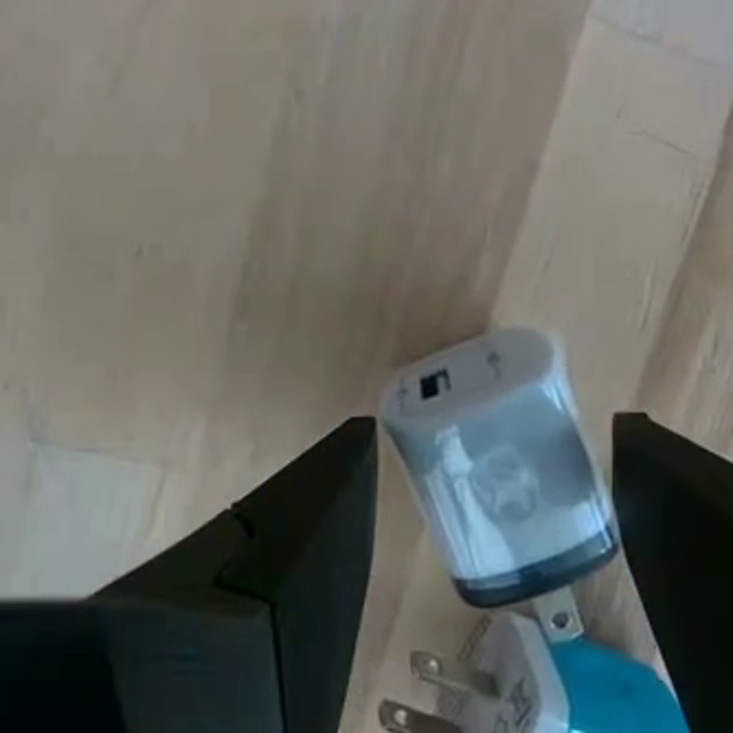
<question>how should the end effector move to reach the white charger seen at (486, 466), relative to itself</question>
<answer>left 0.4 cm; down 0.2 cm; forward 0.0 cm</answer>
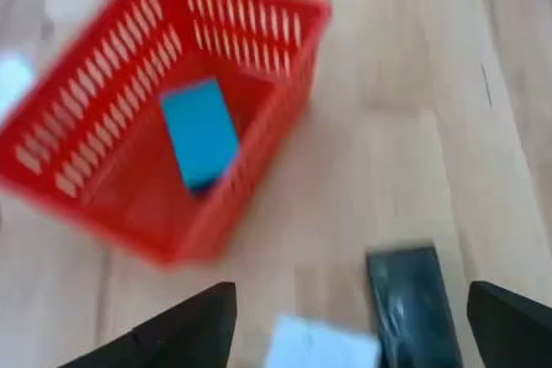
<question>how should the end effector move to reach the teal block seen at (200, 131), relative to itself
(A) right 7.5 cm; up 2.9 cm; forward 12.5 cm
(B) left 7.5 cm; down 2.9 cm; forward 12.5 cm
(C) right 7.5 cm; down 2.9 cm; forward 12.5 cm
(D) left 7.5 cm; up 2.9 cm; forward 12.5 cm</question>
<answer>D</answer>
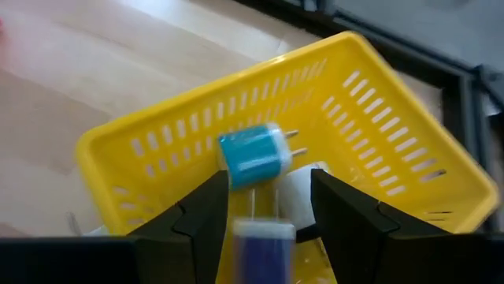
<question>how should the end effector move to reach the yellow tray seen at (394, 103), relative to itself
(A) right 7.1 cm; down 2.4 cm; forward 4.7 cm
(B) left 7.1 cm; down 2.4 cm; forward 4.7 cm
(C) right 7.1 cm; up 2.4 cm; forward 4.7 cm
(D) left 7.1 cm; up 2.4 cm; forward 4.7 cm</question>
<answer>C</answer>
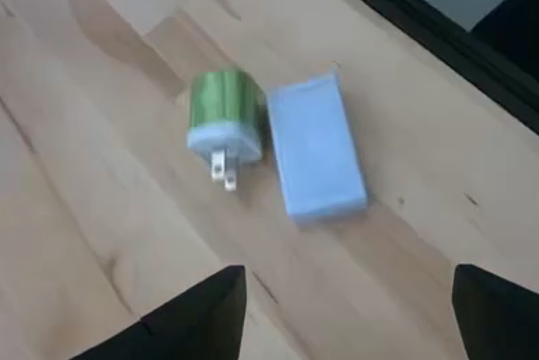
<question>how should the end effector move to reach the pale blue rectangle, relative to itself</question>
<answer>left 0.8 cm; up 1.4 cm; forward 8.4 cm</answer>
